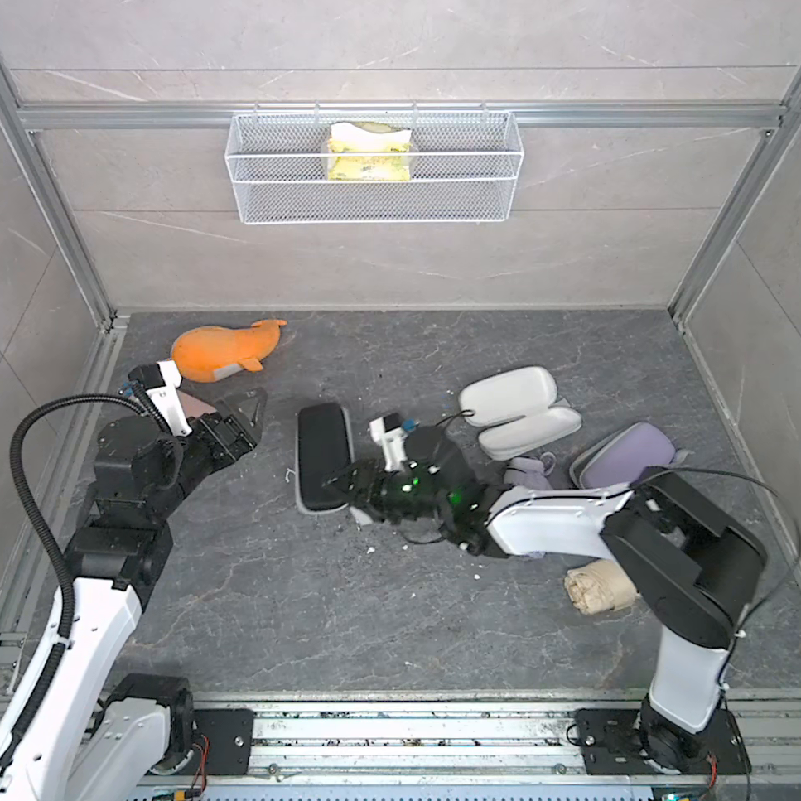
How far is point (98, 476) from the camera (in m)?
0.554
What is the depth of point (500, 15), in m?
0.835
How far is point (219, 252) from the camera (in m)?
1.159
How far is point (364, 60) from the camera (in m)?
0.885
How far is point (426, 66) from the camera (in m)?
0.888
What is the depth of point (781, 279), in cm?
99.0
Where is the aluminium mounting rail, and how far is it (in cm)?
(783, 743), 76.7 cm
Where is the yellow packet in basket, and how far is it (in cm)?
(358, 150), 88.8 cm
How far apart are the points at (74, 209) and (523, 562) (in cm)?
97.1
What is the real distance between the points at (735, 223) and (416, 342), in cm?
60.5
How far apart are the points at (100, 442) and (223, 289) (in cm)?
69.6
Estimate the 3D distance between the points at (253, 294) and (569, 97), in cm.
68.2
